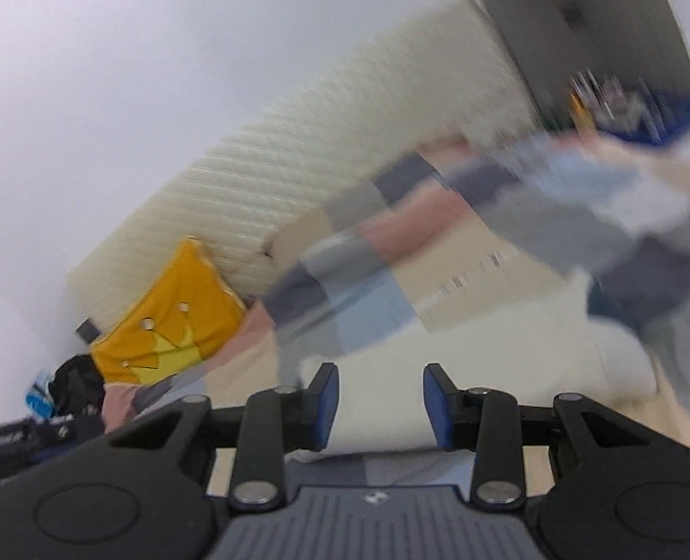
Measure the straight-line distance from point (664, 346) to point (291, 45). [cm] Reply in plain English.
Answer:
~130.1 cm
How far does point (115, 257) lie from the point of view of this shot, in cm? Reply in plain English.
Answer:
Roughly 134.3 cm.
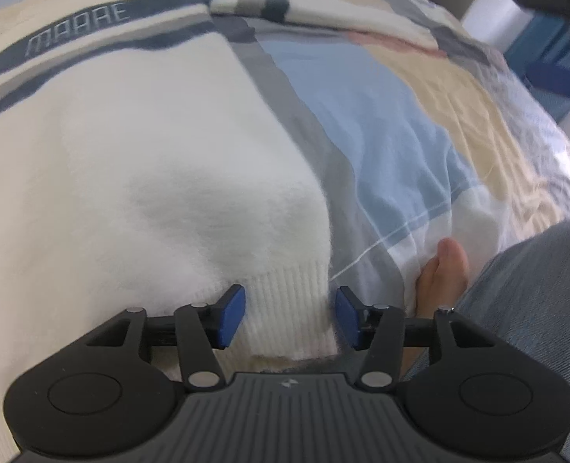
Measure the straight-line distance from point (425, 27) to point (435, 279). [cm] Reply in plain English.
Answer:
~62.8 cm
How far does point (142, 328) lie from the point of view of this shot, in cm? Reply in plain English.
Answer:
Roughly 8.1 cm.
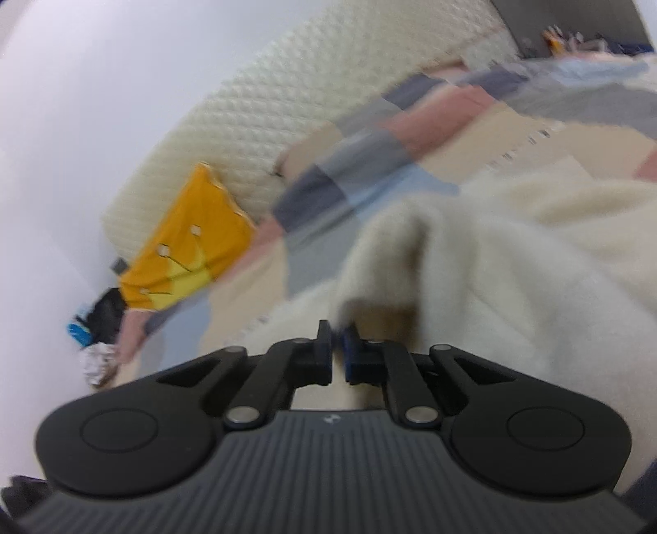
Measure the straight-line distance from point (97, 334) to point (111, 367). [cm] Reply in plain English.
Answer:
~20.6 cm
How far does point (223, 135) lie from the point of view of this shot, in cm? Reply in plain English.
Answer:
Roughly 91.9 cm.
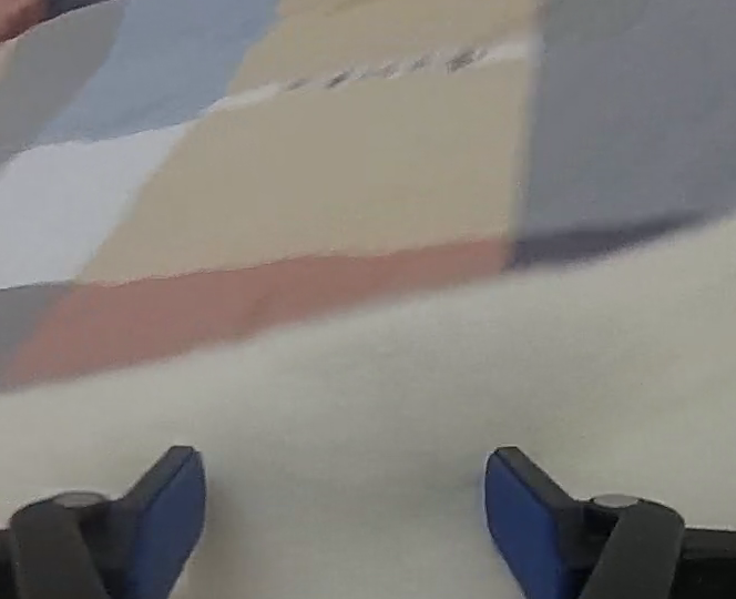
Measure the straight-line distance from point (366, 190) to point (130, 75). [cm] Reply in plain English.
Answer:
~35.5 cm
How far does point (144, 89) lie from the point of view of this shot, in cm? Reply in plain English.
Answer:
Roughly 65.9 cm.
